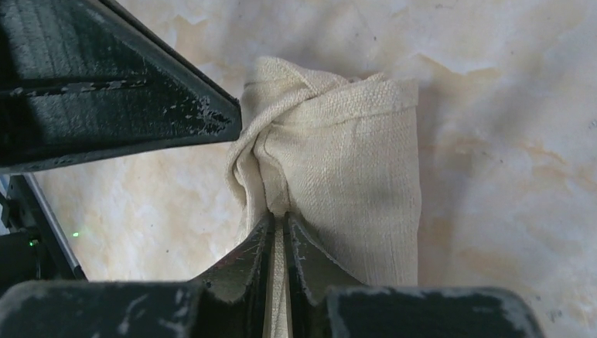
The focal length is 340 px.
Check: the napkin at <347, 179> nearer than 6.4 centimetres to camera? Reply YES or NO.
NO
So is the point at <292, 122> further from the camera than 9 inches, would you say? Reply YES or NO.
NO
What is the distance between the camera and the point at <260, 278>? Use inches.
From the viewpoint of this photo, the point at <260, 278> is 3.5 inches away.
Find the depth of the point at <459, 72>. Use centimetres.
The range from the camera to the point at <459, 72> is 12.0 centimetres.
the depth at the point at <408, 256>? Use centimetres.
The point at <408, 256> sits 12.0 centimetres from the camera.
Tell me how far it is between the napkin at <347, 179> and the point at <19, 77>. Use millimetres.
The distance from the napkin at <347, 179> to the point at <19, 77> is 105 millimetres.
